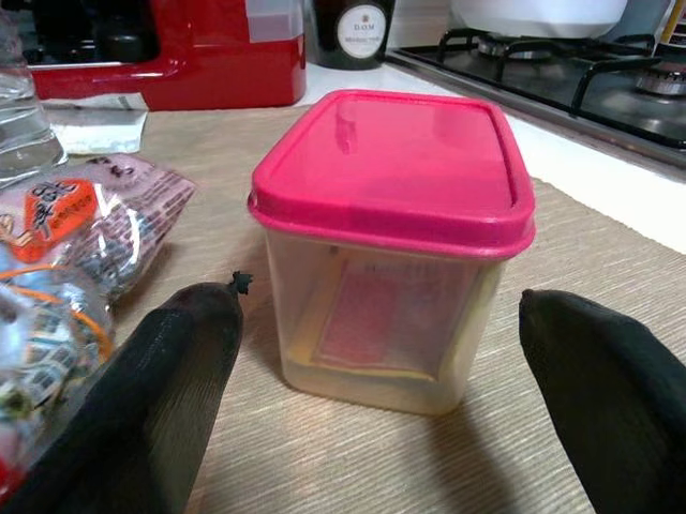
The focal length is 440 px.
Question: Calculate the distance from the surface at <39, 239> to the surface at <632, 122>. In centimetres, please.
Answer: Roughly 38.0 centimetres.

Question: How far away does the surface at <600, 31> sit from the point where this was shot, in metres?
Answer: I'd say 0.464 metres.

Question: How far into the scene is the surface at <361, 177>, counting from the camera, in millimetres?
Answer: It's 103 millimetres away.

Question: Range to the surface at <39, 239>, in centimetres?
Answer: The depth is 11.9 centimetres.

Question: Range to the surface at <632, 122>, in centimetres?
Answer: Around 33.0 centimetres.

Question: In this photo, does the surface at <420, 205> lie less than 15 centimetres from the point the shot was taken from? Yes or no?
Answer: Yes.

